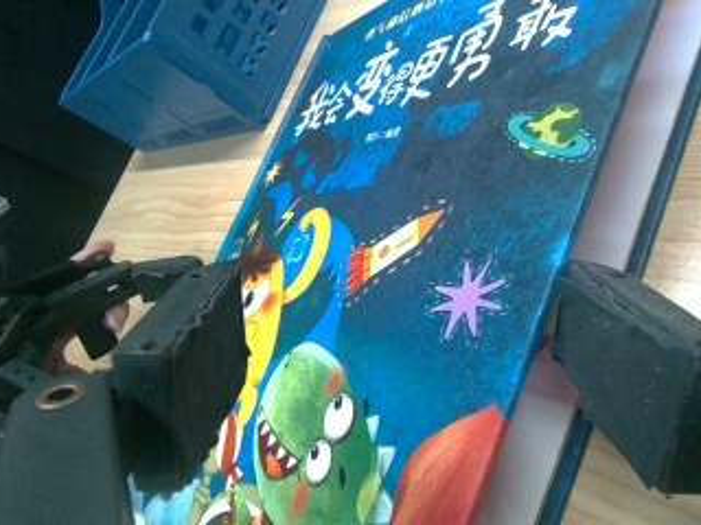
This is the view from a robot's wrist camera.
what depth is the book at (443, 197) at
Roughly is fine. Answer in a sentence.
The distance between the camera and the book at (443, 197) comes out to 165 mm.
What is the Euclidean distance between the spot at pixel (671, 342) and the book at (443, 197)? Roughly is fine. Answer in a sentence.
The actual distance between the spot at pixel (671, 342) and the book at (443, 197) is close to 103 mm.
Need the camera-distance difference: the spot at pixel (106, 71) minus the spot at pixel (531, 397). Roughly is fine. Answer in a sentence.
Along the viewing axis, the spot at pixel (106, 71) lies beyond the spot at pixel (531, 397) by 220 mm.
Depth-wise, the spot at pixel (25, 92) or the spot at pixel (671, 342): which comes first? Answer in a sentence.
Looking at the spot at pixel (25, 92) and the spot at pixel (671, 342), the camera sits closer to the spot at pixel (671, 342).
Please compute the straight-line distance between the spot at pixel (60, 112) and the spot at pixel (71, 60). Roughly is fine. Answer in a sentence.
From the spot at pixel (60, 112) to the spot at pixel (71, 60) it is 122 mm.
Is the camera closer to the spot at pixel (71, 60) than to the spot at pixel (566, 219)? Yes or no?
no
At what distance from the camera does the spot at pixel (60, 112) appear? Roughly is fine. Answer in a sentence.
From the lens, the spot at pixel (60, 112) is about 1075 mm away.
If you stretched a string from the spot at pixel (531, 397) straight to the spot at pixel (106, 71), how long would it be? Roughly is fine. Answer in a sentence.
Between the spot at pixel (531, 397) and the spot at pixel (106, 71), the distance is 346 mm.
